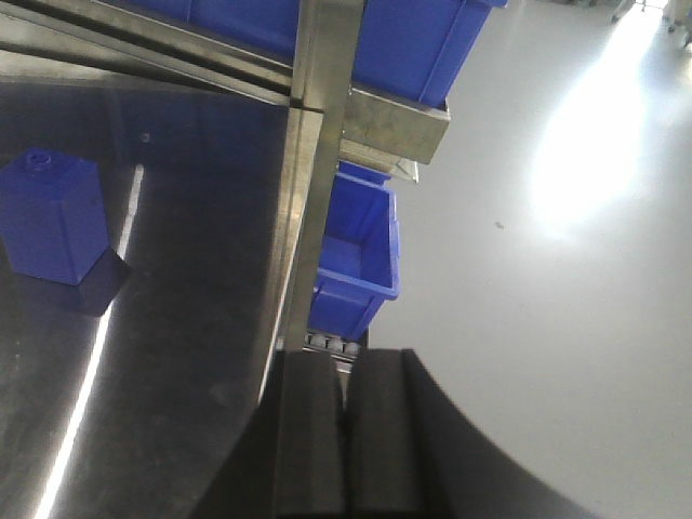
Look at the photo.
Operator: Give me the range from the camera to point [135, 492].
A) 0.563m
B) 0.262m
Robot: B)
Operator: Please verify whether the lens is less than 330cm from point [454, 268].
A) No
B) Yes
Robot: B)
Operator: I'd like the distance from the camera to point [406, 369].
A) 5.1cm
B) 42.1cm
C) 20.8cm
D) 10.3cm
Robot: D)
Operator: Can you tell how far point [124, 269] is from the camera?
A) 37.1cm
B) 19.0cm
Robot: A)
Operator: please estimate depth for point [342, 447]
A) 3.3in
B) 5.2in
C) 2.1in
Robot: A)
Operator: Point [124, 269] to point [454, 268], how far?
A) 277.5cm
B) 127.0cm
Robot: B)
